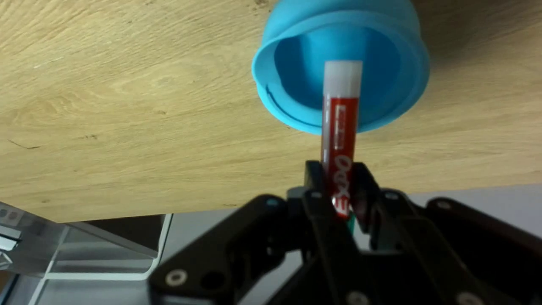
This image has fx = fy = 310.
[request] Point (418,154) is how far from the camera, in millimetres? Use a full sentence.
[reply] Measured from the camera, point (418,154) is 361 mm away.
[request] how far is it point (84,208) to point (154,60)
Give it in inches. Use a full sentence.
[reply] Between point (84,208) and point (154,60), the distance is 19.5 in.
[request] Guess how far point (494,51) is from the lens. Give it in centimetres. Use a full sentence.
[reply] Along the camera's viewing axis, point (494,51) is 24.1 cm out.
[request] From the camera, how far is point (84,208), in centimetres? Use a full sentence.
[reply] Point (84,208) appears at a camera distance of 63.7 cm.
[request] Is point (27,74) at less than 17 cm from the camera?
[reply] no
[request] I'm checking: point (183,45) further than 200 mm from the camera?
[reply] yes
